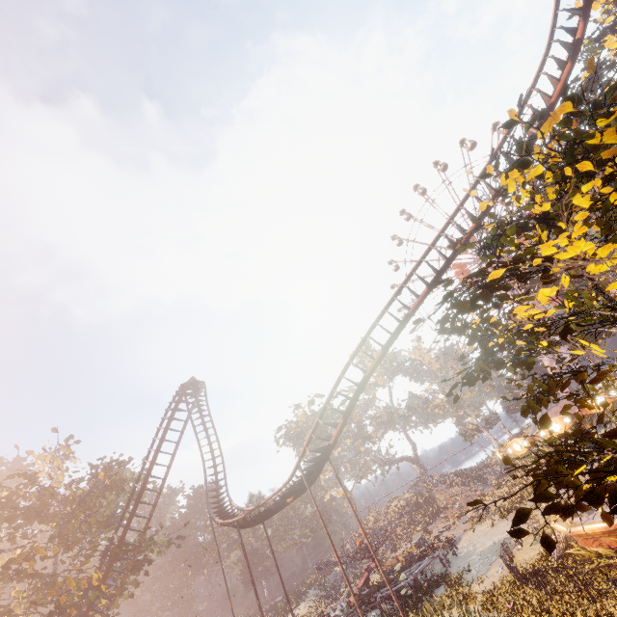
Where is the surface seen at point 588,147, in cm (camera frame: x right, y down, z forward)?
(321, -185, 354)

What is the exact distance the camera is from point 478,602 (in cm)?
1588

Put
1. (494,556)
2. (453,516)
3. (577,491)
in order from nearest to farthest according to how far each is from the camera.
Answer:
(577,491) < (494,556) < (453,516)

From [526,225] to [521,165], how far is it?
0.71 metres

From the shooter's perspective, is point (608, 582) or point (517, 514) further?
point (608, 582)

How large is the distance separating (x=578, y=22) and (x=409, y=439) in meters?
64.4

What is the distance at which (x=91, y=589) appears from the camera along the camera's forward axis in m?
21.4

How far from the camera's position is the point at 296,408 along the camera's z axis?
57219 millimetres

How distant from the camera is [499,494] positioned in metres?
39.1

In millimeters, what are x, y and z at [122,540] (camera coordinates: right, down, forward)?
(-13554, 16934, 22531)

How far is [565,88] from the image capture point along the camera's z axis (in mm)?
4207

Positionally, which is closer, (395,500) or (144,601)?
(395,500)

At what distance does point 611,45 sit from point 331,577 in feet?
229

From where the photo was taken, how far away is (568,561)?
49.4ft

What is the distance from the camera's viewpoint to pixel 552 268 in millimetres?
3805

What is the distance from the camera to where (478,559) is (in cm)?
2123

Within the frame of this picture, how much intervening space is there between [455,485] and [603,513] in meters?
58.9

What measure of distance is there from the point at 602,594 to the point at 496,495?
33.4 meters

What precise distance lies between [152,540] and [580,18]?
147 feet

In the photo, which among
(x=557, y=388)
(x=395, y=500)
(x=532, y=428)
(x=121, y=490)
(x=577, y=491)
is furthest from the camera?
(x=395, y=500)

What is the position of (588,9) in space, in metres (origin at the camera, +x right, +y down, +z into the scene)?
(14.16, -15.14, 15.60)

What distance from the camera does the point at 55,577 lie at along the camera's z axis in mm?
22438

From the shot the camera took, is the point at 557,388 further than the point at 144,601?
No
